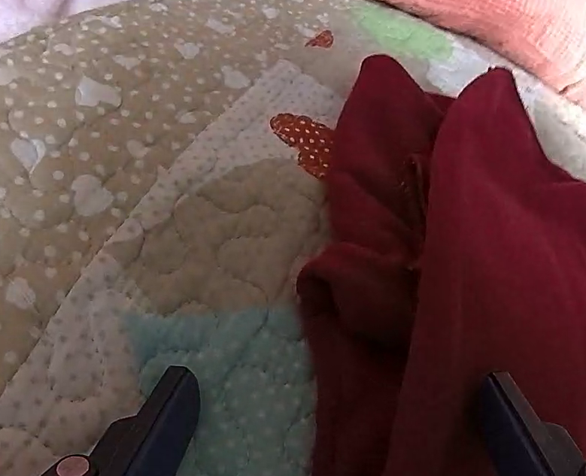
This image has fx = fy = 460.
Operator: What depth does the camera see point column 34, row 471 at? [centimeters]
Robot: Depth: 8.2 centimeters.
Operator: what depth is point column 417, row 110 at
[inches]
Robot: Close to 7.5 inches.
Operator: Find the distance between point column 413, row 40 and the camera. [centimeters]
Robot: 32.2 centimeters, roughly.
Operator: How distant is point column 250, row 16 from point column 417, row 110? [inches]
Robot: approx 4.9 inches
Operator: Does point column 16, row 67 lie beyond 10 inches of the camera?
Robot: No
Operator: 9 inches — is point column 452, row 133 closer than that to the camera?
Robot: Yes
